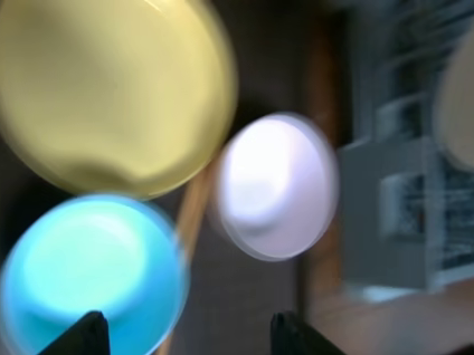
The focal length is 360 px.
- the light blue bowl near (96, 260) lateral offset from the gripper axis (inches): left 2.7
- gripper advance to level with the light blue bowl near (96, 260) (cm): 16.0
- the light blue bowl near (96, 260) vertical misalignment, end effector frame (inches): down 3.6
